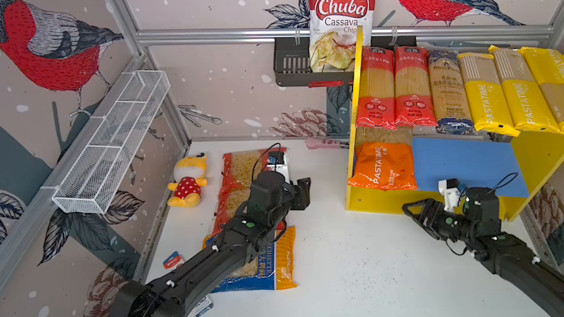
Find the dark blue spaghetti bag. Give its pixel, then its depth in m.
(451, 105), 0.696 m
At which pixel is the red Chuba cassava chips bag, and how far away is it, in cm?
(342, 11), 83.9 cm
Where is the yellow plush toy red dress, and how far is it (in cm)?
(189, 172), 106.5 cm
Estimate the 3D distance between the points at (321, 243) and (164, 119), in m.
0.703
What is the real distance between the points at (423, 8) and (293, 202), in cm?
65.9
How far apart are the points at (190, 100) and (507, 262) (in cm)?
107.1
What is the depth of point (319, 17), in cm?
85.0
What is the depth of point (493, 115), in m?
0.675
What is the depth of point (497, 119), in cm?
67.2
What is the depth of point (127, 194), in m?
0.941
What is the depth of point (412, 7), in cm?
91.9
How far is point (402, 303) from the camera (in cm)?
85.5
